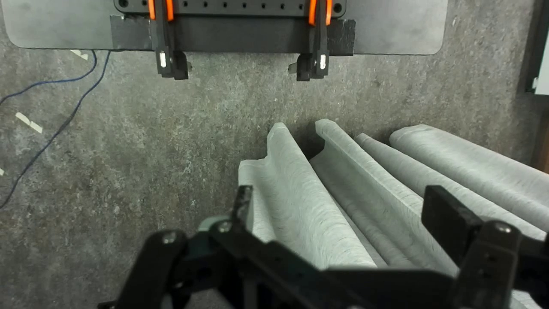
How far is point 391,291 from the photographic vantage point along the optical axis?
0.087 metres

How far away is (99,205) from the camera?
4.684 feet

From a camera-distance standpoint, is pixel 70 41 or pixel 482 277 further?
pixel 70 41

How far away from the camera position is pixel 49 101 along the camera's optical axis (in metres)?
1.278

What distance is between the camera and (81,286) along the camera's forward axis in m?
1.528

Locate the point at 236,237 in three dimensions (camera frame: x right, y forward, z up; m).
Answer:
(-0.014, 0.109, -0.029)

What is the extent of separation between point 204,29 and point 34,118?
4.133 ft

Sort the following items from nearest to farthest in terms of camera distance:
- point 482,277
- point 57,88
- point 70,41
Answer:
point 482,277 → point 70,41 → point 57,88

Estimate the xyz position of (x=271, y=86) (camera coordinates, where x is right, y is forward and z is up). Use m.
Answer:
(-0.020, 1.381, 0.303)

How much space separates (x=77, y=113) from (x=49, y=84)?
14.5 cm

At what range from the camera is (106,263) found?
4.948ft

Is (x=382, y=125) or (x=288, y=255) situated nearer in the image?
(x=288, y=255)

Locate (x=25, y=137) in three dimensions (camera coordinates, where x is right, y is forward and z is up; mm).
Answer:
(-1037, 1303, 74)

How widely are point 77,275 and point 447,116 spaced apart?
194.1 centimetres

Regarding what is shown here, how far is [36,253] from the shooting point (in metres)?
1.453

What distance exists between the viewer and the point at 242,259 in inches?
3.70

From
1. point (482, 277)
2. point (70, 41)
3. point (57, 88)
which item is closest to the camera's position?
point (482, 277)

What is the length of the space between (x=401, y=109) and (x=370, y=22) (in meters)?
1.131

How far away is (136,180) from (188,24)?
3.859ft

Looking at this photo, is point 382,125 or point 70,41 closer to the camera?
point 70,41

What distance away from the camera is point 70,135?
132.9 cm

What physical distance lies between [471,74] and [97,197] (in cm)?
181.9

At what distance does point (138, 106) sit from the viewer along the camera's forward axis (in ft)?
4.371
